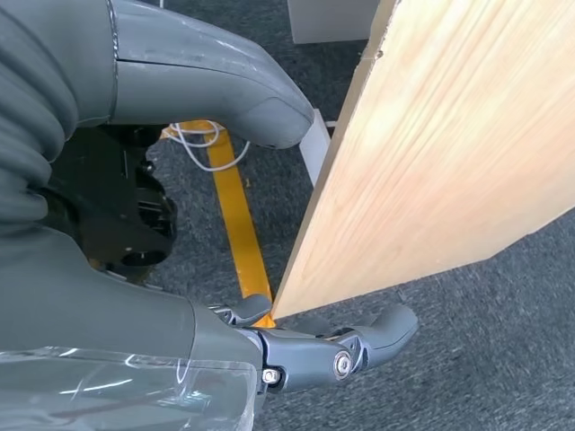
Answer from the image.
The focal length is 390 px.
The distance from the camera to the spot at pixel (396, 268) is 0.72 m.
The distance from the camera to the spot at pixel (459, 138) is 0.33 m.
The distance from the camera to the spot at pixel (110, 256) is 0.41 m.
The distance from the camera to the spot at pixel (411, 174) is 0.37 m.
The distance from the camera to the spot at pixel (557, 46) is 0.26 m.
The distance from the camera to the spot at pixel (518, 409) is 0.78 m.
